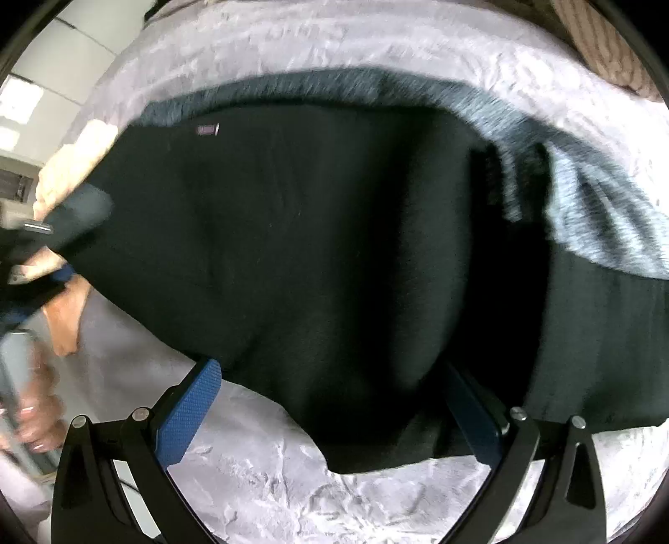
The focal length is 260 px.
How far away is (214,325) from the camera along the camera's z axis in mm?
121

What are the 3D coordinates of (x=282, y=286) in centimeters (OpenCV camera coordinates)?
(-2.2, 0.0, 11.8)

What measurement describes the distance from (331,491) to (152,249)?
0.576 ft

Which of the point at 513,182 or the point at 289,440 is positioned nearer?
the point at 513,182

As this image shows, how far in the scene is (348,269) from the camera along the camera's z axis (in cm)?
11.3

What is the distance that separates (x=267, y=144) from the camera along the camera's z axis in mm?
122

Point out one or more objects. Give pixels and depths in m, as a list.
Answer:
- grey bedspread (268, 473): 0.116 m
- black pants (293, 234): 0.117 m

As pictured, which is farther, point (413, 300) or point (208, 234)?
point (208, 234)

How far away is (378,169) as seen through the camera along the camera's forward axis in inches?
4.36

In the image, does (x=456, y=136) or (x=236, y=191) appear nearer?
(x=456, y=136)

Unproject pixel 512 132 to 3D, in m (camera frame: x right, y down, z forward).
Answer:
(0.103, -0.086, 0.098)

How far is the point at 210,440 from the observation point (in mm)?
125

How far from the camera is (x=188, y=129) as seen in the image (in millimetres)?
137

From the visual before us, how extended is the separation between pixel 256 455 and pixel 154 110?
11.75 inches

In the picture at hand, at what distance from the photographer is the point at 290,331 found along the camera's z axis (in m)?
0.11

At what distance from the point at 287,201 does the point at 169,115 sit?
6.42 inches

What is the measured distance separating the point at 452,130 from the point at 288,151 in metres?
0.08

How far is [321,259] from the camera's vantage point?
0.12m
